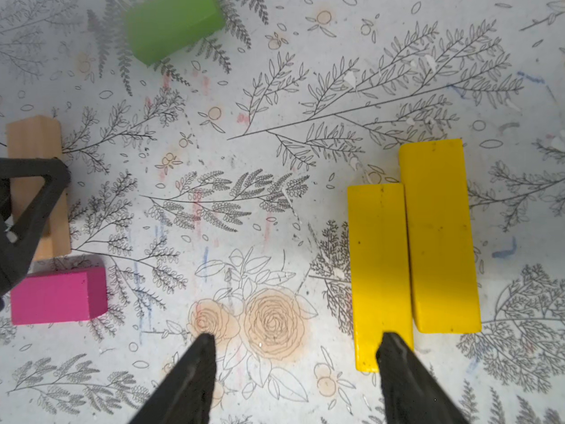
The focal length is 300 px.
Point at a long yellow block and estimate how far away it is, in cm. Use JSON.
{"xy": [378, 215], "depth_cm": 16.1}
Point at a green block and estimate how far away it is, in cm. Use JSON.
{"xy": [180, 16], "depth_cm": 18.9}
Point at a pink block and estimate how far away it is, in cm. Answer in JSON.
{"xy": [66, 296], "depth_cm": 19.0}
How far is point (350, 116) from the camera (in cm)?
18.1
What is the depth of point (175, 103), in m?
0.204
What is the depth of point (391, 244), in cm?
15.9
